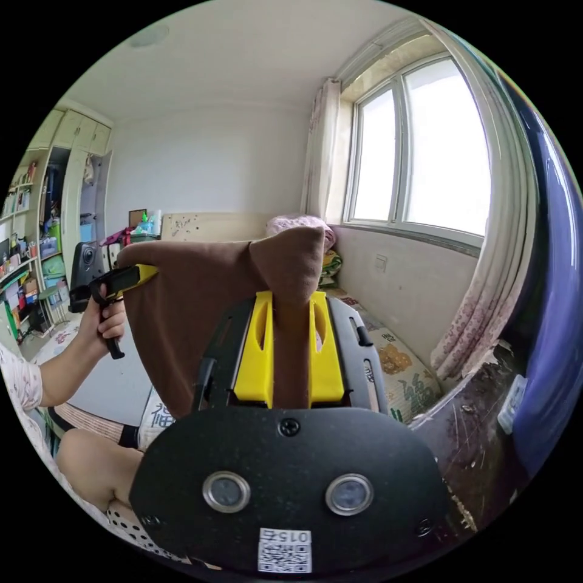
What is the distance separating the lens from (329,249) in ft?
6.09
